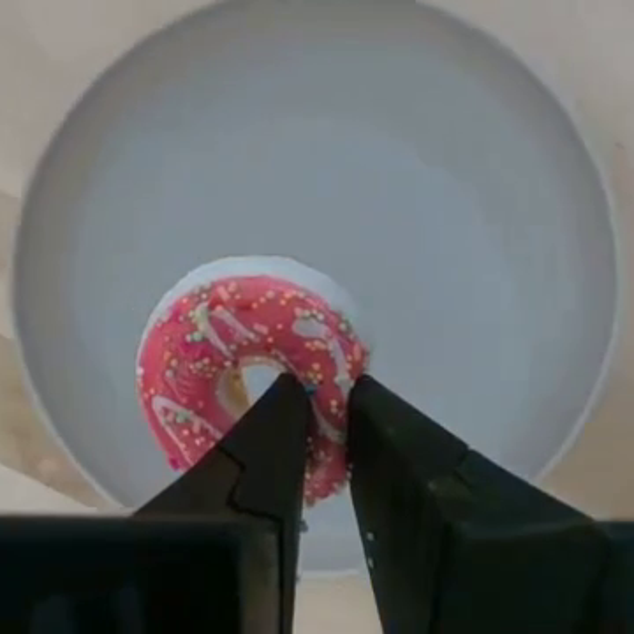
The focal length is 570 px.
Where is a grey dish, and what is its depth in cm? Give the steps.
Location: (469, 229)
Edge pixels: (16, 263), (611, 224)
Span in pixels = √((611 − 16)² + (263 − 224)²) = 596 px
Real span ≈ 18.5 cm
Distance = focal length × real span / span in pixels = 570 × 18.5 / 596 = 17.7 cm
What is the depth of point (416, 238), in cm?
18.5
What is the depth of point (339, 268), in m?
0.188
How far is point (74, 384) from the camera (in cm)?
19.5
